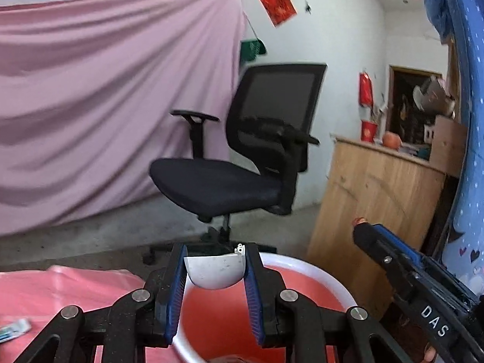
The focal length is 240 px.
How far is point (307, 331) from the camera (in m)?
0.056
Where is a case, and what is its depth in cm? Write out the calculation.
Position in the image: (215, 272)
Edge pixels: (214, 255), (222, 289)
Size in pixels = √((222 − 214)² + (289 − 255)²) = 35 px
True size ≈ 1.7 cm
Distance = focal length × true size / size in pixels = 240 × 1.7 / 35 = 11.7 cm
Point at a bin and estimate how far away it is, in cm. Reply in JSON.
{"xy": [304, 270], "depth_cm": 38.9}
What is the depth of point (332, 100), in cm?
186.2
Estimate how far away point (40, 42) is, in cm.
60.4
